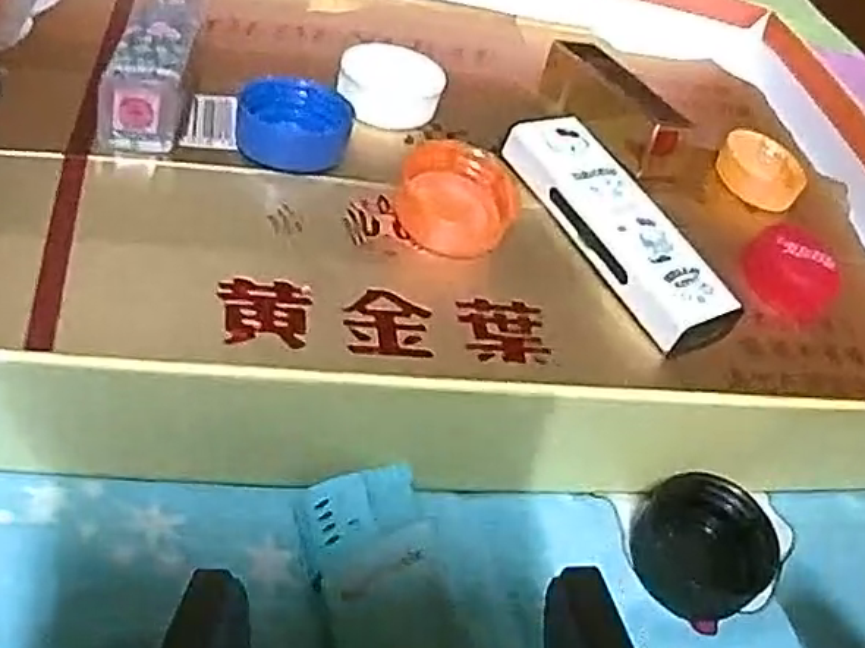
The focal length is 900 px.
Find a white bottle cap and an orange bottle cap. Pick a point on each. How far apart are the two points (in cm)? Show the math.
White bottle cap: pixel (393, 84), depth ≈ 24.4 cm
Orange bottle cap: pixel (459, 197), depth ≈ 21.7 cm
Offset across the image ≈ 4.1 cm
Depth offset = 24.4 - 21.7 = 2.7 cm
Straight-line distance = √(offset across the image² + depth offset²) = √(4.1² + 2.7²) = 4.9 cm
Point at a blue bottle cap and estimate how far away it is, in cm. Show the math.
Location: (293, 123)
Edges: (235, 119), (351, 131)
Span in pixels = √((351 - 235)² + (131 - 119)²) = 117 px
Actual span ≈ 2.9 cm
Distance = focal length × actual span / span in pixels = 900 × 2.9 / 117 = 22.3 cm
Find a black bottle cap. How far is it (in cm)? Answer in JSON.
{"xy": [704, 549], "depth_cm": 16.6}
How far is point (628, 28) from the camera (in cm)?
34.1
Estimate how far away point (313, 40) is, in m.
0.285
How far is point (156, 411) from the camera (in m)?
0.143
